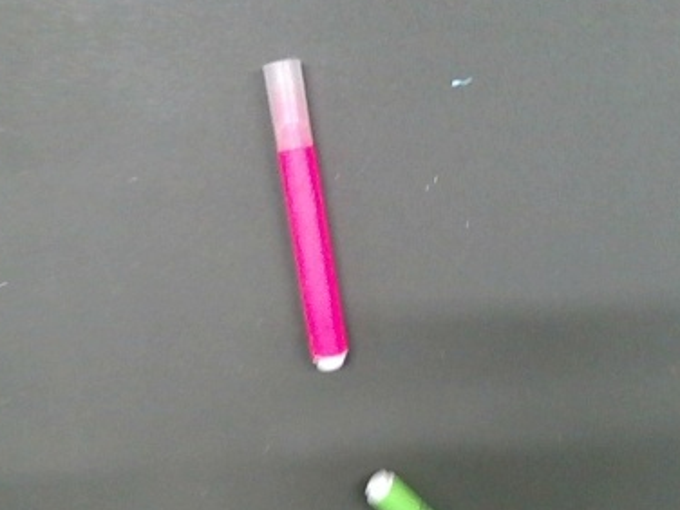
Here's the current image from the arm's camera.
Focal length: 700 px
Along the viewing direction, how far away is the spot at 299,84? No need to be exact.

30 centimetres

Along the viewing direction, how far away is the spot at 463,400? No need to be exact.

33 centimetres

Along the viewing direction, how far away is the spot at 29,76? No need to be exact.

30 centimetres

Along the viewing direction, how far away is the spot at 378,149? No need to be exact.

31 centimetres

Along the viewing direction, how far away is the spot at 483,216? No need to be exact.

32 centimetres

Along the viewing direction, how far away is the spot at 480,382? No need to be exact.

33 centimetres

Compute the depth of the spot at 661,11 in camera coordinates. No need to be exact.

31 centimetres

